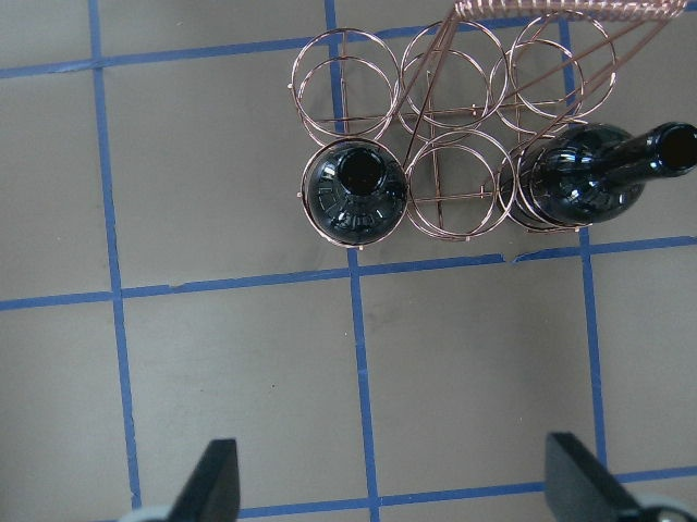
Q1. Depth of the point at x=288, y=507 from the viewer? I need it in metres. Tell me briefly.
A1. It's 0.521 metres away.

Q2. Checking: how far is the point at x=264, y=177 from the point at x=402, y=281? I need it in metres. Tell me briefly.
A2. Looks like 0.177 metres.

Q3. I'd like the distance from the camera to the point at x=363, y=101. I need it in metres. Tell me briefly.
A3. It's 0.514 metres away.

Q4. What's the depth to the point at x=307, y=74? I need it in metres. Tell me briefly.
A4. Depth: 0.513 metres.

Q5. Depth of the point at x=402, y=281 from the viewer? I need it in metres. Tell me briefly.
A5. Around 0.517 metres.

